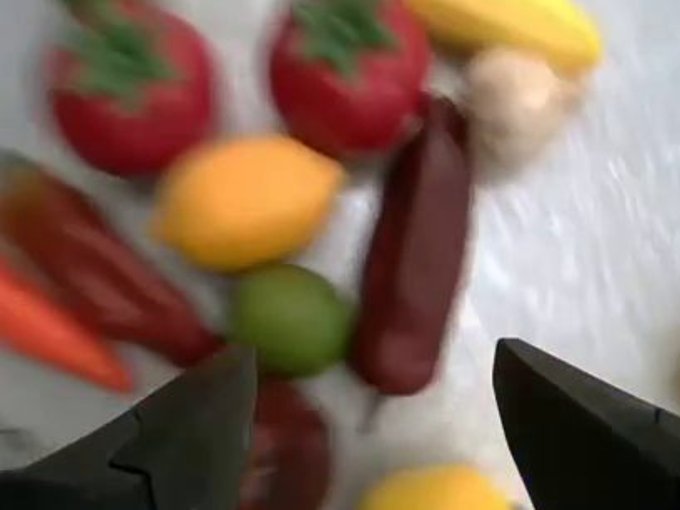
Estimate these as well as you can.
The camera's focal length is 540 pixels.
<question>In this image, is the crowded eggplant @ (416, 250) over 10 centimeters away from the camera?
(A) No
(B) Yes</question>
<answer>B</answer>
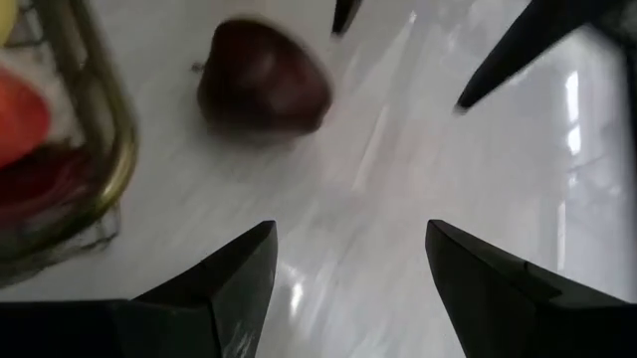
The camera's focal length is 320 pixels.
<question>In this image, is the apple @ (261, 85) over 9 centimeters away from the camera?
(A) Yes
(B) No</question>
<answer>A</answer>
